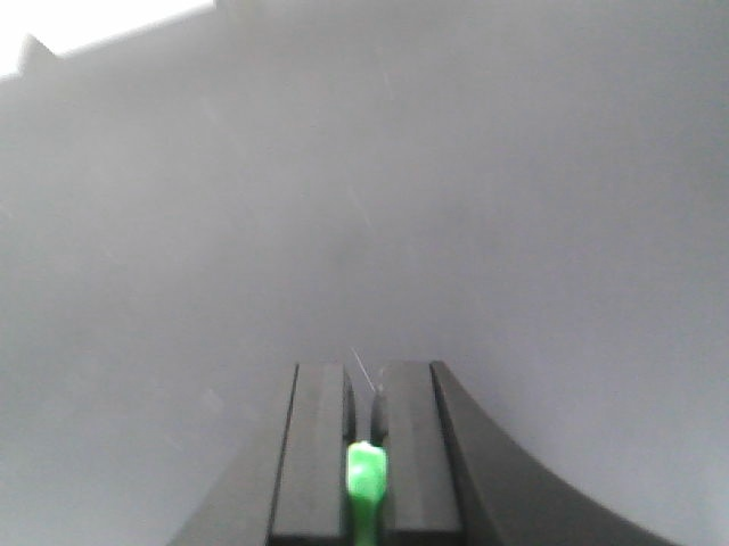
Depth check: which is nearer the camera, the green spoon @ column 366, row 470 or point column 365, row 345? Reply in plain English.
The green spoon @ column 366, row 470 is nearer the lens.
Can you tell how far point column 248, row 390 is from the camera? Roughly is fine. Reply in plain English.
22 centimetres or so.
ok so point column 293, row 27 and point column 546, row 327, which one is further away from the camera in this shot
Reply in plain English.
Point column 293, row 27 sits farther back.
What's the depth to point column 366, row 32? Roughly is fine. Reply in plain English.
I'd say 30 centimetres.
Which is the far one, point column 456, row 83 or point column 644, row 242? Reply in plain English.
Point column 456, row 83 is the farther one.
